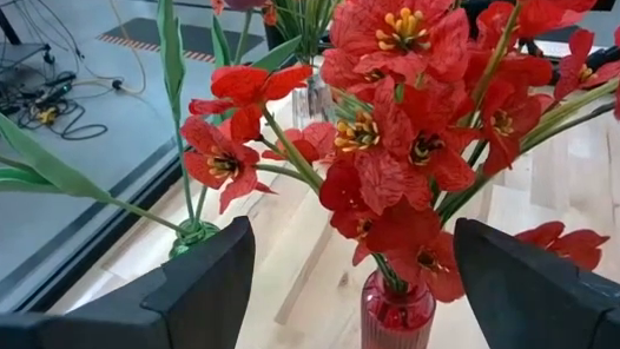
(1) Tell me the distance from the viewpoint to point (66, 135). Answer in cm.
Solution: About 222.2 cm from the camera.
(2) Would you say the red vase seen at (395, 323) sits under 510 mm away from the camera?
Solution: Yes
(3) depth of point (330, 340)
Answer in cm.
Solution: Approximately 35.7 cm.
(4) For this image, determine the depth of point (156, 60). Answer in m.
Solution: Close to 2.811 m.
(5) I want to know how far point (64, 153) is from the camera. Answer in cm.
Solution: Point (64, 153) sits about 210.1 cm away.
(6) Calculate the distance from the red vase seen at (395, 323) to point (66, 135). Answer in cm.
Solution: That's roughly 247.1 cm.
